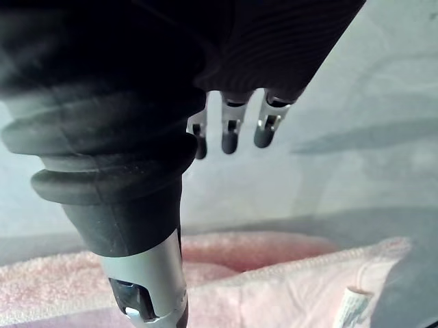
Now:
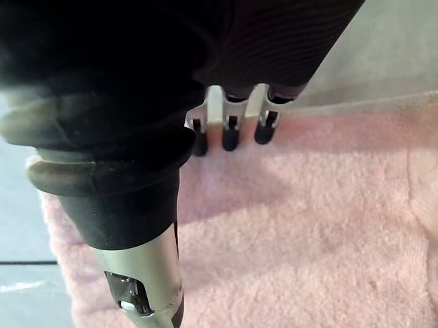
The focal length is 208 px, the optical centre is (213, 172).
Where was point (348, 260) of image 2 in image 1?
out of view
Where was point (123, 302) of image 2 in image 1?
on the gripper
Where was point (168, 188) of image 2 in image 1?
on the gripper
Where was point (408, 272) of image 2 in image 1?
out of view
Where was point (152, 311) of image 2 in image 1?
on the gripper
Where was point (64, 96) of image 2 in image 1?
on the gripper
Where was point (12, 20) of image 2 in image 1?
on the gripper
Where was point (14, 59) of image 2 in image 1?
on the gripper
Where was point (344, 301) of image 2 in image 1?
out of view
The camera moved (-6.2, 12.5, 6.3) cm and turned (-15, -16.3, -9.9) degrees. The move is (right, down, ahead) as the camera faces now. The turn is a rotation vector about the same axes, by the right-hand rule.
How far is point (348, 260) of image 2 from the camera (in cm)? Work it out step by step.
Same point in image 1: out of view, so can't triangulate
Depth ≈ 17.4 cm
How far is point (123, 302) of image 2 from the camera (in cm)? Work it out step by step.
Same point in image 1: it moves with the camera, so can't triangulate
Depth ≈ 7.9 cm
